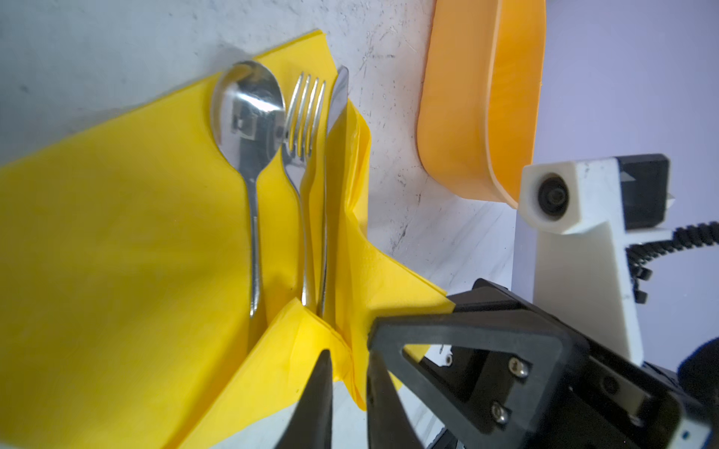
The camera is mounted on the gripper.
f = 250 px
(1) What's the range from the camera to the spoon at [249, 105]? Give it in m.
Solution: It's 0.114 meters away.
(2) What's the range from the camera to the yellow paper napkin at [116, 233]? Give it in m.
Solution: It's 0.095 meters away.
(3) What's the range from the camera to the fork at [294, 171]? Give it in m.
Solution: It's 0.148 meters away.
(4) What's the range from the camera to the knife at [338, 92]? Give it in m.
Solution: It's 0.167 meters away.
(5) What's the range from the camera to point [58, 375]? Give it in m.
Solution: It's 0.087 meters away.
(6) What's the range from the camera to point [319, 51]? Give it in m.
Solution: It's 0.154 meters away.
